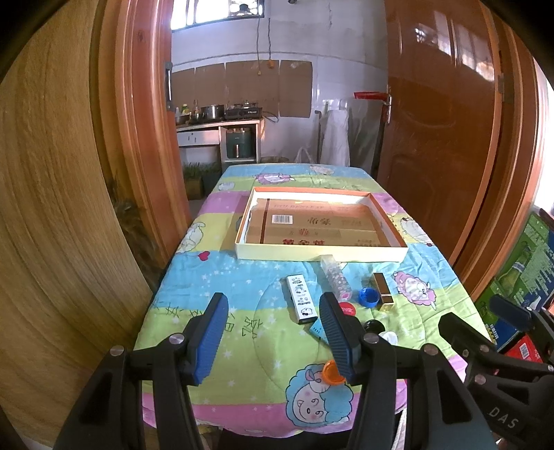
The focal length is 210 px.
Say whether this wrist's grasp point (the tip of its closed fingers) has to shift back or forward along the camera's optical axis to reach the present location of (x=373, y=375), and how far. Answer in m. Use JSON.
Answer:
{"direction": "back", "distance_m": 0.076}

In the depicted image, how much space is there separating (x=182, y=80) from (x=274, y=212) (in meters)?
2.29

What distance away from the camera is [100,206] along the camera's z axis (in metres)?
0.18

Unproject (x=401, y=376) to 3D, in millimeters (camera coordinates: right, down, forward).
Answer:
(50, 54, 61)

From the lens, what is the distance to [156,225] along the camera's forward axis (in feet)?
1.05

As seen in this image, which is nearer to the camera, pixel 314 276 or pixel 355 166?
pixel 314 276

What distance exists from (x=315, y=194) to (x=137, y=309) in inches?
17.74

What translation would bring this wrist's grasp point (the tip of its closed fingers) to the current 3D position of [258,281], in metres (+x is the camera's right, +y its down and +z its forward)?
(-0.023, 0.025, 0.180)

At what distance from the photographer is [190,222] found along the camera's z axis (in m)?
0.44

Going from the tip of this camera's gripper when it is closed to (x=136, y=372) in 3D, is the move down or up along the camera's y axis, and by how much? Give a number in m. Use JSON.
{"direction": "down", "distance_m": 0.017}

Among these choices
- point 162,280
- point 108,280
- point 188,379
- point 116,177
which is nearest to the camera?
point 188,379

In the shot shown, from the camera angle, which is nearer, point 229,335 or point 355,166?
point 229,335

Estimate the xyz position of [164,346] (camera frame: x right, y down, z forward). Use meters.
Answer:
(-0.043, 0.041, 0.068)

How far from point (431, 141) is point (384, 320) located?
809mm

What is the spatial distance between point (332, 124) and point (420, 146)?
845mm

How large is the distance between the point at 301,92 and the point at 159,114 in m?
2.08

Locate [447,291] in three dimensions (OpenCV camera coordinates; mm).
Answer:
(304, 88, 274)

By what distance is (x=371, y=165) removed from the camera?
4.759 feet

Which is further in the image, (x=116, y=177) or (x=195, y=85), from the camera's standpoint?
(x=195, y=85)

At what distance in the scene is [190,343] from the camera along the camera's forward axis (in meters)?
0.07

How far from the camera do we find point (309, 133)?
2.05 meters

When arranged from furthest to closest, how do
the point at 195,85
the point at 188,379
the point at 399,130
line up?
the point at 195,85 → the point at 399,130 → the point at 188,379

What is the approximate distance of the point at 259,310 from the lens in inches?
10.60

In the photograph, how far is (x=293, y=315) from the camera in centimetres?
26.3

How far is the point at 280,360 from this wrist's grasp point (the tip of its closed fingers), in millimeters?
129

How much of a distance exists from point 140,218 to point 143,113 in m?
0.17

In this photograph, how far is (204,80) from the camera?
5.490 feet
